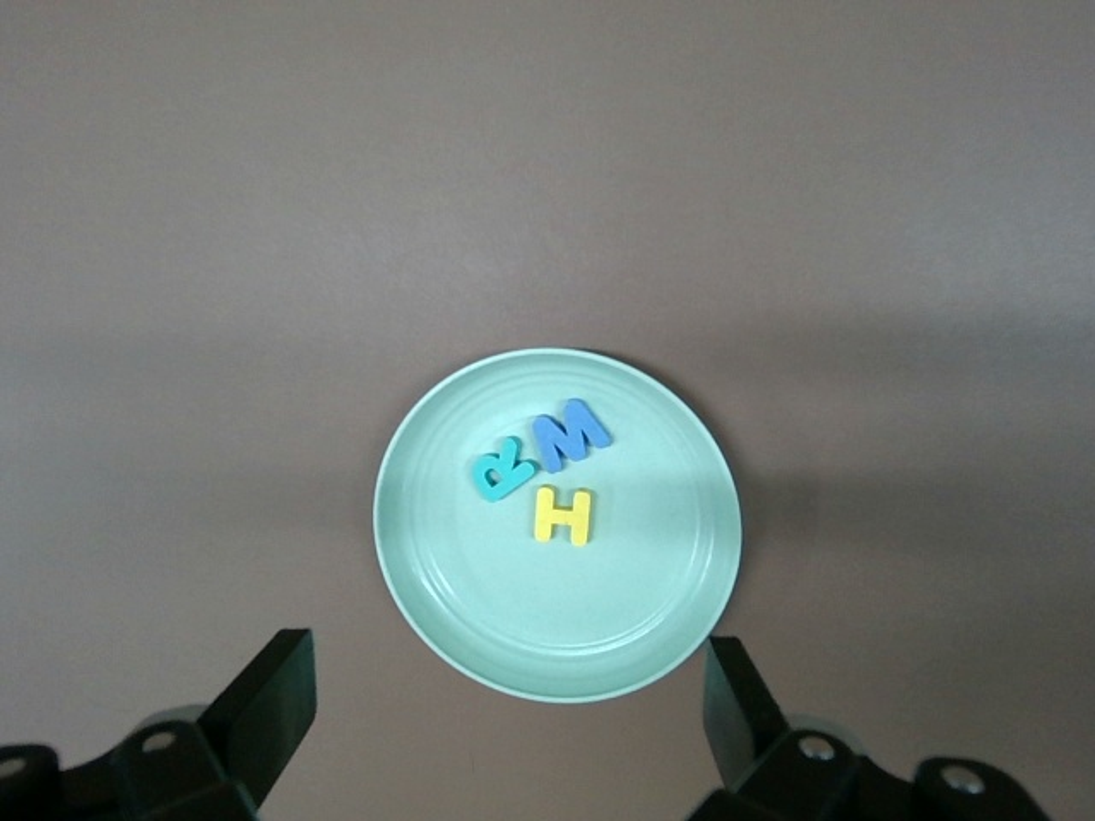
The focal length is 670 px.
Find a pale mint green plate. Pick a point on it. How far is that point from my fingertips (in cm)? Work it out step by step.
Where the fingertips would meet: at (511, 668), depth ~ 16.4 cm
Pale mint green plate: at (553, 620), depth ~ 38.7 cm
Ahead = object depth - fingertip depth = 38.7 - 16.4 = 22.3 cm
Right of the fingertips ~ 1.1 cm
Down from the fingertips ~ 5.6 cm
Total distance = sqrt(ahead**2 + right**2 + down**2) = sqrt(22.3**2 + 1.1**2 + 5.6**2) = 23.0 cm
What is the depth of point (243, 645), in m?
0.430
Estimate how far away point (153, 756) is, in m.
0.104
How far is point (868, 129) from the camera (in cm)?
32.4
